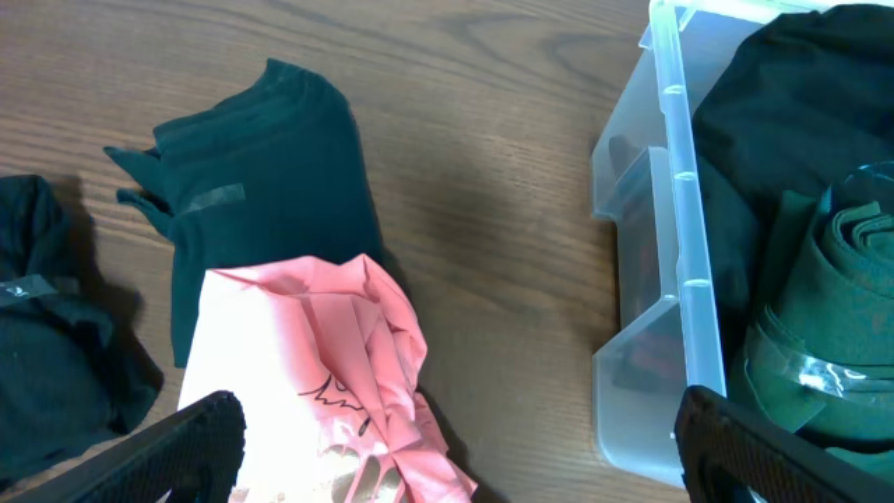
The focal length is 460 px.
How close are the fingertips to the dark teal garment at [256, 197], distance-wise in centimetres?
22.7
How close are the fingertips to the container at [678, 64], distance-wise in centimetres?
20.9
How close are the fingertips to the unpacked pink garment at [309, 343], distance-wise in centimetres?
13.5
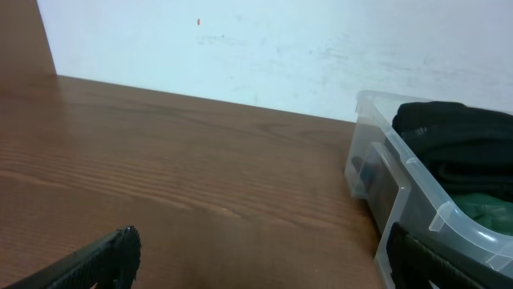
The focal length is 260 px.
How close are the fingertips to the dark teal garment at [489, 209], distance-wise in centimetres?
22.9
How close are the fingertips to the container at [381, 160], distance-wise in centimetres?
25.0
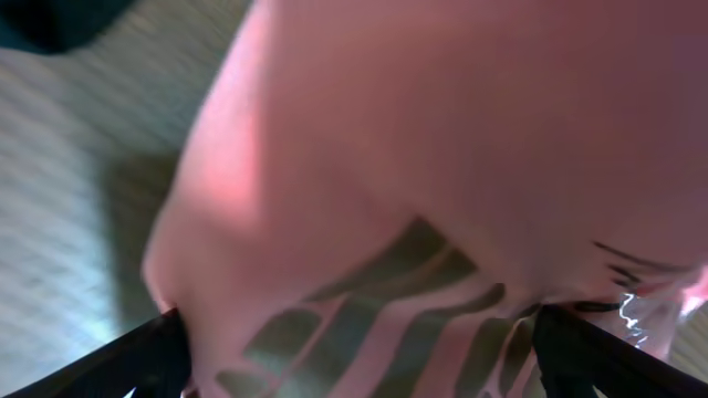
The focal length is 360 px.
How close are the fingertips to the unpacked pink garment at [444, 176], distance-wise in centimetres?
4.7
How close are the fingertips to the dark teal garment at [48, 27], distance-wise in centimetres?
9.7
